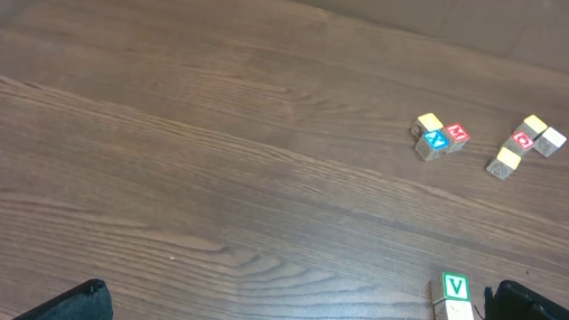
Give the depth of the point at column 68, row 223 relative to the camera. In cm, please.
42.0 cm

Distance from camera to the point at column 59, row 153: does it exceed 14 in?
yep

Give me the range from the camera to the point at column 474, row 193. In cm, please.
51.3 cm

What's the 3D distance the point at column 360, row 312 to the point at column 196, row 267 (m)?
0.190 m

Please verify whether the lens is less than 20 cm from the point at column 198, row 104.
nope

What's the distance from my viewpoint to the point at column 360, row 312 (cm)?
39.8 cm

